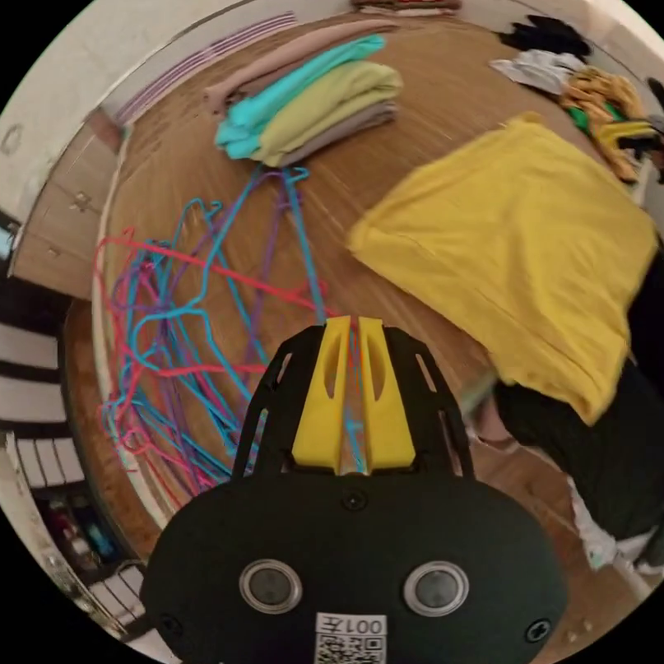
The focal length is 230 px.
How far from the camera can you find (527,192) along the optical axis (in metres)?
0.193

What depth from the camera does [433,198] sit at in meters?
0.223

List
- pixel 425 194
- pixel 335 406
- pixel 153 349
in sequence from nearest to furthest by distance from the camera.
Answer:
pixel 335 406 < pixel 425 194 < pixel 153 349

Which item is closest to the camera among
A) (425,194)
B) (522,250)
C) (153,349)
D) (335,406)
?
(335,406)

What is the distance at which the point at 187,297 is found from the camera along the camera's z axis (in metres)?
0.298

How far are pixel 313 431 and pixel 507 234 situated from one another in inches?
10.57

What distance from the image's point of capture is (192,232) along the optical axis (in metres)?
0.318

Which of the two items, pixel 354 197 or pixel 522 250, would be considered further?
pixel 354 197

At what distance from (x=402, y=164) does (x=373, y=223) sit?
0.368 feet

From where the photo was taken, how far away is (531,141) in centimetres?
20.1

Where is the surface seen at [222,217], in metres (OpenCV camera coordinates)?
(-0.170, -0.168, 0.307)

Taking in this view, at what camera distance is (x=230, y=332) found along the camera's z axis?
10.63 inches

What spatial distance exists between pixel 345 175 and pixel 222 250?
196 millimetres

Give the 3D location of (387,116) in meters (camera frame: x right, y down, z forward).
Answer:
(0.078, -0.340, 0.262)

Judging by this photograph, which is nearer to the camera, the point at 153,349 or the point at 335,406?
the point at 335,406

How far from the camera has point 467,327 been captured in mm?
204

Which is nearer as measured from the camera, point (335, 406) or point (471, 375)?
point (335, 406)

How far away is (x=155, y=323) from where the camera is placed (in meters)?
0.296

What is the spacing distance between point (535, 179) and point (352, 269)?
0.291 m

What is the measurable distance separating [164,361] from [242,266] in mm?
169

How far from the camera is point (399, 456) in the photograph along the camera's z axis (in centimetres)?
6.2

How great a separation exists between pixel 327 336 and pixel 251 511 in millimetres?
76

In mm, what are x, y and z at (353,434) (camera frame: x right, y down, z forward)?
(19, 99, 213)
